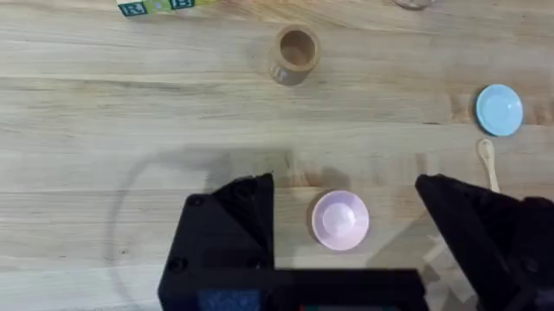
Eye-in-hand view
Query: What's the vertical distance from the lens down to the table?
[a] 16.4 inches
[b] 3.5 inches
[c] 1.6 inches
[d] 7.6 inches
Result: a
